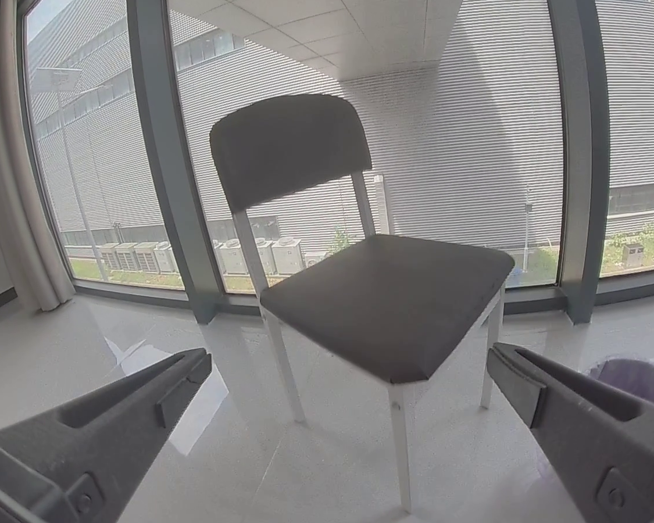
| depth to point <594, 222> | 68.3cm |
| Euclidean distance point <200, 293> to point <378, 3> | 127.5cm |
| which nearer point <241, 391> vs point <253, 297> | point <241, 391> |
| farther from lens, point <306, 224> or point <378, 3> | point <306, 224> |
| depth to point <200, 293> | 124.3cm |
